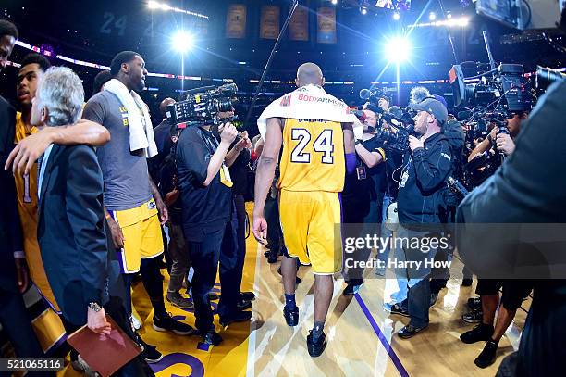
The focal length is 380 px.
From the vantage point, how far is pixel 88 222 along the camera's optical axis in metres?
1.74

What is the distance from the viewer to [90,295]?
1.79 m

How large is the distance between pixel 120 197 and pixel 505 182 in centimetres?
249

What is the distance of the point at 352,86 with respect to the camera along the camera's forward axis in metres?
20.8

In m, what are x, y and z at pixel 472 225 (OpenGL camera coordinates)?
(0.42, -0.08, -0.84)

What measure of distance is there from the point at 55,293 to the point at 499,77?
10.9ft

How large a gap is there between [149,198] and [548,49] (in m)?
15.9

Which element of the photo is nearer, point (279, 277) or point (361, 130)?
point (361, 130)

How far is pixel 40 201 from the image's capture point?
6.04 ft

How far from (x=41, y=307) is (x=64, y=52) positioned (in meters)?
9.99

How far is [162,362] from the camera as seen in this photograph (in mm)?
2854

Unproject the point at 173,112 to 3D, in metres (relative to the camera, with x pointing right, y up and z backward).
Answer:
(-0.86, 0.59, -2.99)

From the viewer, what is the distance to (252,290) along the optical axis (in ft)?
13.8

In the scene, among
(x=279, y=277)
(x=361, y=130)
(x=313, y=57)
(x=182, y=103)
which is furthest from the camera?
(x=313, y=57)

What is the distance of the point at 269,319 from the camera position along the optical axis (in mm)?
3557

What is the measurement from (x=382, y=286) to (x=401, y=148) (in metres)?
1.58

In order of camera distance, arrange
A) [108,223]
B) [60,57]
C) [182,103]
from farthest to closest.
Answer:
[60,57] → [182,103] → [108,223]

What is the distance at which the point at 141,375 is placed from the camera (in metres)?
2.04

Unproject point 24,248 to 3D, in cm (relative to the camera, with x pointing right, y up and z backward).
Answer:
(-149, -35, -220)

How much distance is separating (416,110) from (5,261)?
10.5 ft

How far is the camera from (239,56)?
18.0m

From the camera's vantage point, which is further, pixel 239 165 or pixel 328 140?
pixel 239 165

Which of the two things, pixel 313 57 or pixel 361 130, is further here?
pixel 313 57
